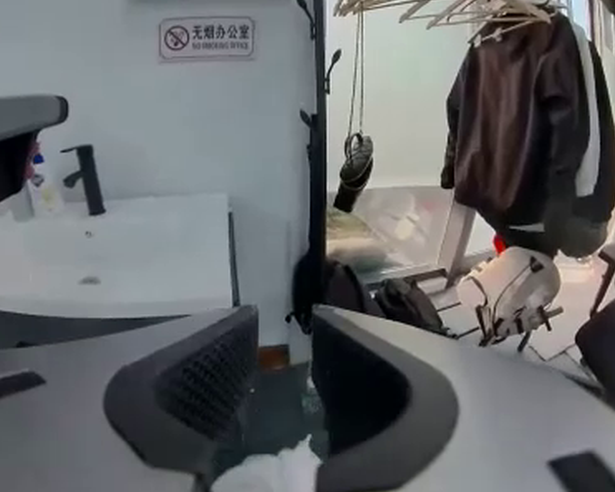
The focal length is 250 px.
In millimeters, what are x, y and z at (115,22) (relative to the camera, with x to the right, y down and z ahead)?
(-493, -536, 359)

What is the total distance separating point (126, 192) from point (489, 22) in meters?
1.321

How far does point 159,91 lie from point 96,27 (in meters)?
0.264

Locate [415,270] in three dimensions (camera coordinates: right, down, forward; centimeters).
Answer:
(63.5, 16.3, 146.7)

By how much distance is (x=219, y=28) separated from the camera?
0.443 m

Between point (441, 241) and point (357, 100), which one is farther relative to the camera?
point (441, 241)

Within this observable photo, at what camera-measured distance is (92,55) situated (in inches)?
15.18

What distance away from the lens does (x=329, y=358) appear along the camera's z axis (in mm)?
104

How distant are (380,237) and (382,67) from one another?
2.906ft

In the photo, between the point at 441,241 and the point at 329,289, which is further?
the point at 441,241

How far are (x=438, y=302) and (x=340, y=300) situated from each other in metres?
0.928

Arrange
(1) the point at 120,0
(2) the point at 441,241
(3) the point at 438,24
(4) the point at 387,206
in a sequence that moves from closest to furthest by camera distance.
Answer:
(1) the point at 120,0 < (3) the point at 438,24 < (4) the point at 387,206 < (2) the point at 441,241

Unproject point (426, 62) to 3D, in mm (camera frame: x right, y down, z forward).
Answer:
(494, -694, 764)

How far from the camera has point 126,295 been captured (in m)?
0.328

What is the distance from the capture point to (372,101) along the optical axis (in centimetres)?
83.4

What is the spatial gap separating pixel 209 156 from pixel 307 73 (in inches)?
13.44

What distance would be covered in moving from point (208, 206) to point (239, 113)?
25.6 cm

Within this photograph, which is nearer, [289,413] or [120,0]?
[120,0]

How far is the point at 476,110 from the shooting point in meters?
0.772

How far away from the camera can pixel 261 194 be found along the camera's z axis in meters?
0.685

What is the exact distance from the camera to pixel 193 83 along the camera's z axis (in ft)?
1.642

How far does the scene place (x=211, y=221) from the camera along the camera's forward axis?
54.0 centimetres

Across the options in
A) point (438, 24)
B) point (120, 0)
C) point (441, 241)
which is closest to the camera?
point (120, 0)
